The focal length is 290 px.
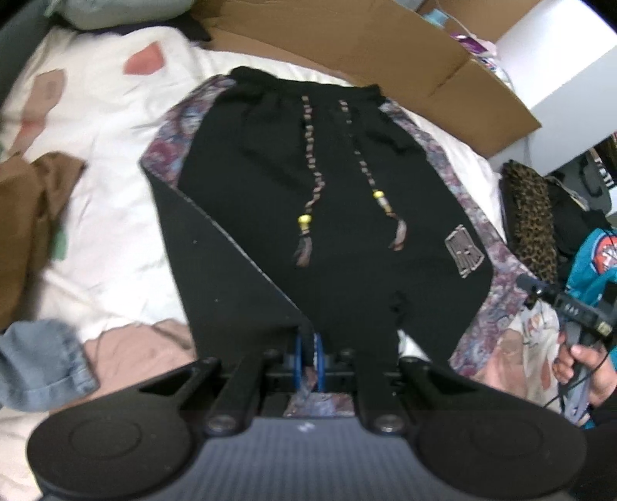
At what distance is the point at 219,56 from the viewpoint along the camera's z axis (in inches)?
14.81

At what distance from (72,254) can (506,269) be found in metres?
0.69

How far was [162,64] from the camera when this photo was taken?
0.993 feet

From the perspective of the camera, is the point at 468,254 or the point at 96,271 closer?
the point at 96,271

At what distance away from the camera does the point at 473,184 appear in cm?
50.8

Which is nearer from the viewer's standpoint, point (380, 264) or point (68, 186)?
point (68, 186)

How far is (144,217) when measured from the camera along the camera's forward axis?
0.28 m

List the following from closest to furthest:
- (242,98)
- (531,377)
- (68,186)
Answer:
(68,186)
(242,98)
(531,377)

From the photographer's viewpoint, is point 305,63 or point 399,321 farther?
point 305,63

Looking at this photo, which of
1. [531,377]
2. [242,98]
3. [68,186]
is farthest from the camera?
[531,377]

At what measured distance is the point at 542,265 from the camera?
19.41 inches

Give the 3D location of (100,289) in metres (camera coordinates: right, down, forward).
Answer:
(-0.211, 0.021, 0.238)

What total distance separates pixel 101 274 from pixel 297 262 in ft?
0.72

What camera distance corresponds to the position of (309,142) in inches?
14.35

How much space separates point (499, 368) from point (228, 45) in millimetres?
845

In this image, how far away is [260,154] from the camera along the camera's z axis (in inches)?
13.11

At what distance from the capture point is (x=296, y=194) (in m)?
0.34

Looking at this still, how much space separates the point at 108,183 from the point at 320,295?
0.937ft

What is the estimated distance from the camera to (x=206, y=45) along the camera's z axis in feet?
1.36

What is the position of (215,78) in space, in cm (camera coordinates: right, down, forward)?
(-12.6, -27.2, 32.5)

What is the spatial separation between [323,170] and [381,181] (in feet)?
0.30

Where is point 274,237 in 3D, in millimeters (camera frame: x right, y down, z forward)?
(-33, -36, 316)

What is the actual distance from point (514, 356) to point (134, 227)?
677 mm
